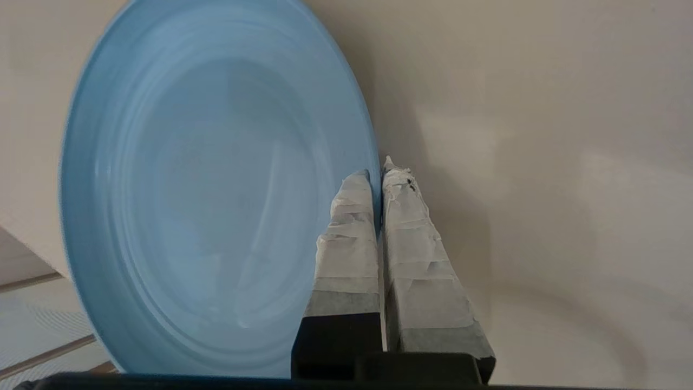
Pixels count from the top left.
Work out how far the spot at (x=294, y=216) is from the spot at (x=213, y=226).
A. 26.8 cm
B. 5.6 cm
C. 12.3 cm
B
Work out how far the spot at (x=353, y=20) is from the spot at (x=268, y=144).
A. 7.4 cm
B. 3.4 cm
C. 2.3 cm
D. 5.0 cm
A
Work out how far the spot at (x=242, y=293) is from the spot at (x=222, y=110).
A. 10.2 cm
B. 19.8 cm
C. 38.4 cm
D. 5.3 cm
A
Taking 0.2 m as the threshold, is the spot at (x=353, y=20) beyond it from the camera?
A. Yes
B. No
B
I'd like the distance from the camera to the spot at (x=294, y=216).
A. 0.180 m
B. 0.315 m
A
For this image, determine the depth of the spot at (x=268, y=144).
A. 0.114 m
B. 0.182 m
B
